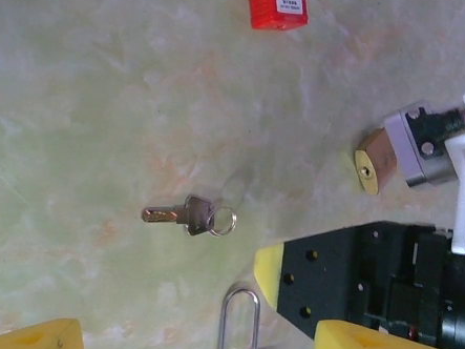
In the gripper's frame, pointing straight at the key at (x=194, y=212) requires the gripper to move down.
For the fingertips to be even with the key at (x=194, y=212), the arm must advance 5.8 inches.
